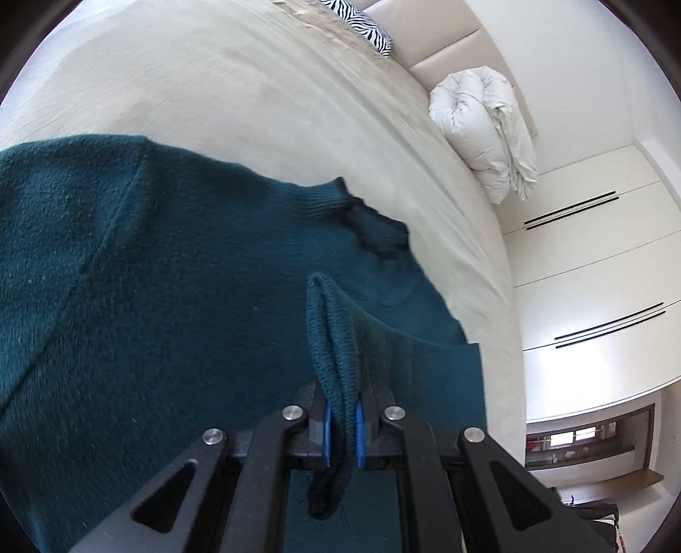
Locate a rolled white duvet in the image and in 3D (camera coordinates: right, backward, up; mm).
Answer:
(485, 132), at (623, -829, 689)

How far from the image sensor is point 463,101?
84.0cm

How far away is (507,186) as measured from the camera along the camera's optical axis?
3.462 ft

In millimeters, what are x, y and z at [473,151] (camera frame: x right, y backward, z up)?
(588, -922, 627)

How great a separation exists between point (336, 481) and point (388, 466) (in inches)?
1.54

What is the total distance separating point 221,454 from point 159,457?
2.69 inches

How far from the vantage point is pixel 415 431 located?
0.223 ft

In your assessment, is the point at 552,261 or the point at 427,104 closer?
the point at 427,104

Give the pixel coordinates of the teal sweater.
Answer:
(161,306)

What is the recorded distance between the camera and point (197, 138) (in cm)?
14.9

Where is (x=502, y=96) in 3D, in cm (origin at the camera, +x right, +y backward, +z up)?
(69.2, -71.0, 84.1)

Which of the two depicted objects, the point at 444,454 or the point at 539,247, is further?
the point at 539,247

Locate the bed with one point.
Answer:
(238, 85)

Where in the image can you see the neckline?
[365,221]

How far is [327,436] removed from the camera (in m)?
0.071

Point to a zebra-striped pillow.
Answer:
(365, 25)

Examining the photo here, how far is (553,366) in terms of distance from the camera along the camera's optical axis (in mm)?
1342

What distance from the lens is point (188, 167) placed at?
4.99 inches

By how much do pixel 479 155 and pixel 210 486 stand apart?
128.6 cm

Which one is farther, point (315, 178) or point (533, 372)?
point (533, 372)

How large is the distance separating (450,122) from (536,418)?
1.963m

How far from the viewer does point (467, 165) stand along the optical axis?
3.316 feet
